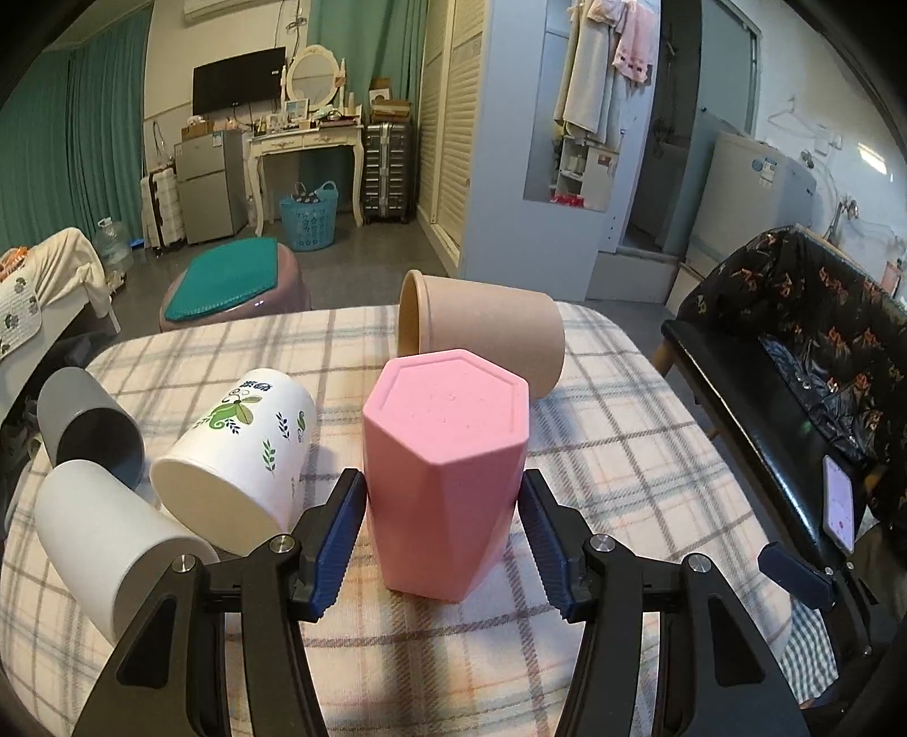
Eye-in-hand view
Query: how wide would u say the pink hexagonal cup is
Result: About 1.8 in
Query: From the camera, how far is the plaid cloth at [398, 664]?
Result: About 4.6 in
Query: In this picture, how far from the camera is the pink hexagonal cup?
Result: About 3.7 in
